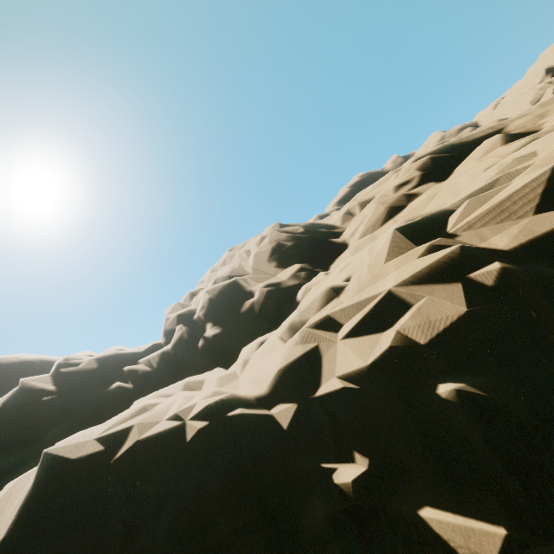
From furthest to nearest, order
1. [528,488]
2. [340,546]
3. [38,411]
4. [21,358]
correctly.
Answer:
[21,358], [38,411], [340,546], [528,488]

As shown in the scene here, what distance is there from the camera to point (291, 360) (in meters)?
5.20

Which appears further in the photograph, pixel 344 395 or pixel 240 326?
pixel 240 326

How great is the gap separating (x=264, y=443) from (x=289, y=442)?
431 mm

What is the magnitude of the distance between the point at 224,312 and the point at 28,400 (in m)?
7.67

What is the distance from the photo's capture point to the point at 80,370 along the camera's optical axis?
1150 cm

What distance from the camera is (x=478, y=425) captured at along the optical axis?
2990mm

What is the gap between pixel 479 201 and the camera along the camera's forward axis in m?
4.43

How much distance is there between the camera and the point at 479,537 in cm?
283

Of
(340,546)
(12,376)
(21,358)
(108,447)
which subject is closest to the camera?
(340,546)

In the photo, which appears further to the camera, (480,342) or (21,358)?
(21,358)

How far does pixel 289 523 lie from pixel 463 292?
13.9 ft

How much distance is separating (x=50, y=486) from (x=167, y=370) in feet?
23.4

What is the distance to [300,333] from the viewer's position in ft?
17.6

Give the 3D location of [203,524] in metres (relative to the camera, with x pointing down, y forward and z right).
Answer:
(3.57, 4.00, -1.06)

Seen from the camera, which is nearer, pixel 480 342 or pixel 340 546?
pixel 480 342

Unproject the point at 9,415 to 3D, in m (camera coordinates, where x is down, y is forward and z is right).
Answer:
(4.76, 9.49, -9.15)

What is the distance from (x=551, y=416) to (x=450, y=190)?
6992 millimetres

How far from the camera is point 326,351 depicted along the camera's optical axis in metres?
4.77

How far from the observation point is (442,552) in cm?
300

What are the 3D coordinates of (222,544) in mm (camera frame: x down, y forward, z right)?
(3784, 3912, -764)

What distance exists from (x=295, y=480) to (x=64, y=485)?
3.55 m

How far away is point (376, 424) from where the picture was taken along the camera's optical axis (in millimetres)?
4004
